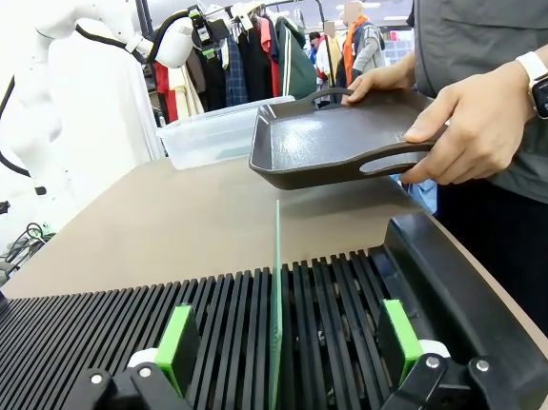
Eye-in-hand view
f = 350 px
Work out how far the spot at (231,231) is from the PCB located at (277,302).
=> Going straight from the spot at (231,231) to the PCB located at (277,302) covers 0.188 m.
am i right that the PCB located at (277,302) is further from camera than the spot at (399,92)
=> no
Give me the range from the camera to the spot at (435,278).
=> The spot at (435,278) sits 0.179 m from the camera.
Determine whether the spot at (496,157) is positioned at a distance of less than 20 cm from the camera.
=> no
